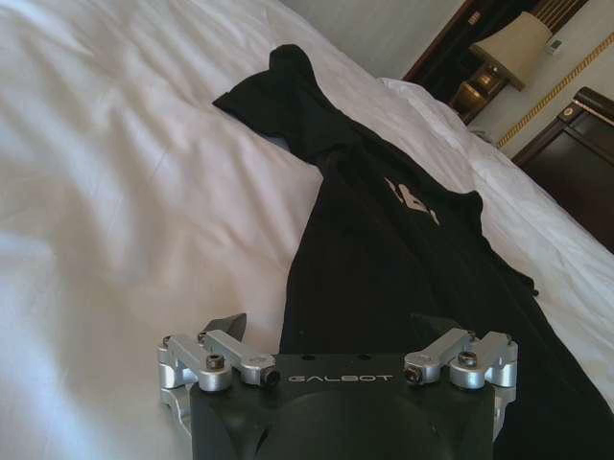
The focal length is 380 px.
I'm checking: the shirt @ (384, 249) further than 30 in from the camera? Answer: Nope.
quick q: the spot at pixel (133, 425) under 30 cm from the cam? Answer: Yep.
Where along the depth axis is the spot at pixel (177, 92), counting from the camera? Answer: Somewhere near 34.7 cm.
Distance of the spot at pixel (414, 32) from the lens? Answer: 342.7 cm, roughly.
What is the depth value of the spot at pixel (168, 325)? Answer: That's 18.2 cm.
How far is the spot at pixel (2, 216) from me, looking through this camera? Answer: Roughly 16.9 cm from the viewpoint.
